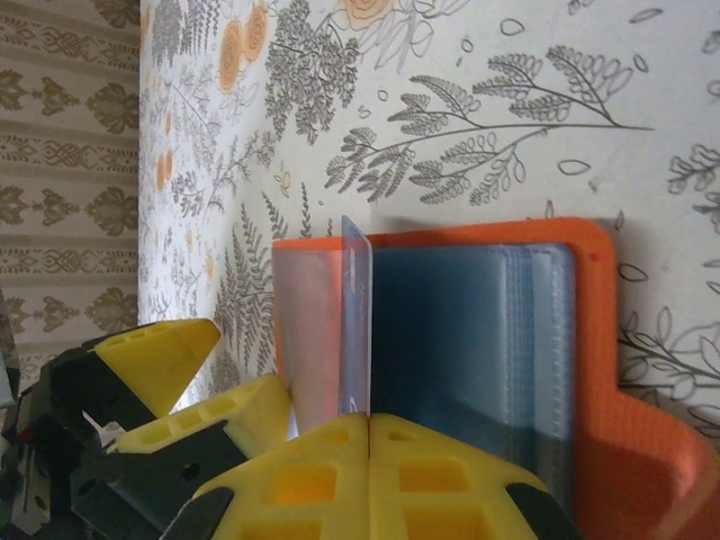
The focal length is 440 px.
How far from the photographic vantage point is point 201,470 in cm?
14.4

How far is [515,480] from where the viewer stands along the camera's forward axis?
0.064 m

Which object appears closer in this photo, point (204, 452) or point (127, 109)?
point (204, 452)

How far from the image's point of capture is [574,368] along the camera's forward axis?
0.079 meters

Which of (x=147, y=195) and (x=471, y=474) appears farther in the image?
(x=147, y=195)

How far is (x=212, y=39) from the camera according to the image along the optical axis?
0.948ft

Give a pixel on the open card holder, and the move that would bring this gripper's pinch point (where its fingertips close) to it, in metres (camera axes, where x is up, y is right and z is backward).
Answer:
(595, 338), offset (0.023, 0.040, 0.016)

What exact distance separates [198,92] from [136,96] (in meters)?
0.377

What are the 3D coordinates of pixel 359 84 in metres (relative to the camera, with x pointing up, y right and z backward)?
(0.062, -0.001, -0.148)

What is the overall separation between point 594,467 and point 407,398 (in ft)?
0.149

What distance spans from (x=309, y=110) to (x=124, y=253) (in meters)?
0.551

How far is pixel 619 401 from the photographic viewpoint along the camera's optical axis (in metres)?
0.074

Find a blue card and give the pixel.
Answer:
(356, 320)

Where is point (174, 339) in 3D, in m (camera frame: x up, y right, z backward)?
(-0.040, -0.109, -0.252)

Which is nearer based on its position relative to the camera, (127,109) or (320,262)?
(320,262)

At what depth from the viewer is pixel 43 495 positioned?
0.155 meters

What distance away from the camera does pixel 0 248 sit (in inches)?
21.46

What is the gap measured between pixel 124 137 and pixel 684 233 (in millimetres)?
688

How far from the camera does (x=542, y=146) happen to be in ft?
0.303
